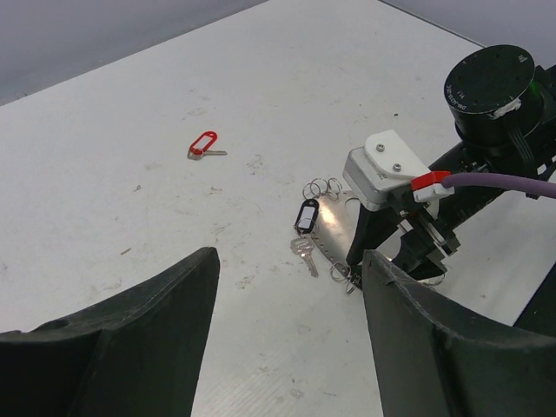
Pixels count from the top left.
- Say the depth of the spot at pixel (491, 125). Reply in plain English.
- 23.5 centimeters from the camera.
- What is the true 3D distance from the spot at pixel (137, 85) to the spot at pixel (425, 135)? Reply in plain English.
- About 45.6 centimeters apart.
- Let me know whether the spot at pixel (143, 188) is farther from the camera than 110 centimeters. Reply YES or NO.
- NO.
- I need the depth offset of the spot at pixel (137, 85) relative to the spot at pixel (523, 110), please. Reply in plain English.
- It's 38.9 centimeters farther away.
